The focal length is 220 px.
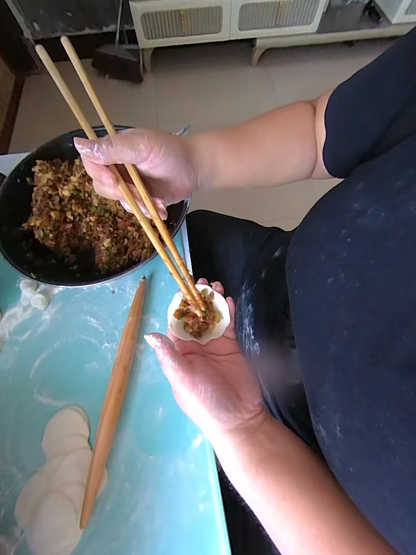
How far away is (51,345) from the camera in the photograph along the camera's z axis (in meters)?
0.360

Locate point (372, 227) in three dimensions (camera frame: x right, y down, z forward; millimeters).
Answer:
(121, -37, 160)

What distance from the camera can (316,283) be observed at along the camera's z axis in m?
0.186

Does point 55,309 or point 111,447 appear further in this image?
point 55,309

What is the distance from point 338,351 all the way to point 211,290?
12.1 centimetres

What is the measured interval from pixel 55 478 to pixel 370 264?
440 mm

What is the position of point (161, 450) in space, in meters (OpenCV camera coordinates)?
(-0.066, 0.244, 0.307)

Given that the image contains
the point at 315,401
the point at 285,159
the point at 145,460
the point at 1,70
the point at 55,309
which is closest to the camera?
the point at 315,401

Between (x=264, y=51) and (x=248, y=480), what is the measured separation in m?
2.148

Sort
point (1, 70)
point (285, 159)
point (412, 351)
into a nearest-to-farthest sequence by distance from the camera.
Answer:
1. point (412, 351)
2. point (285, 159)
3. point (1, 70)

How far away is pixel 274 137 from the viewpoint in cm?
25.8

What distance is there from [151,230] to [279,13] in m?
1.937

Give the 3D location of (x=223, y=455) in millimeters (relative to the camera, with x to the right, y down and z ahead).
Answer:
(13, 142, 174)

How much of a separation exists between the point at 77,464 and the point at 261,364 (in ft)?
0.924

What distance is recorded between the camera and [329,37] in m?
1.462

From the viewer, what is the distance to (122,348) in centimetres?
33.0

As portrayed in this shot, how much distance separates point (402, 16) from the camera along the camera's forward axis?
142.6cm

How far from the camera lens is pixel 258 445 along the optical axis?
0.567 ft

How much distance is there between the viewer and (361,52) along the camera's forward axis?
150.0cm

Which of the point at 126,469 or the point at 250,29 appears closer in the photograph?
the point at 126,469

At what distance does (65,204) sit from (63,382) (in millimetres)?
297

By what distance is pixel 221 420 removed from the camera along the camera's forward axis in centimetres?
16.7

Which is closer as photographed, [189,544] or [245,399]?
[245,399]
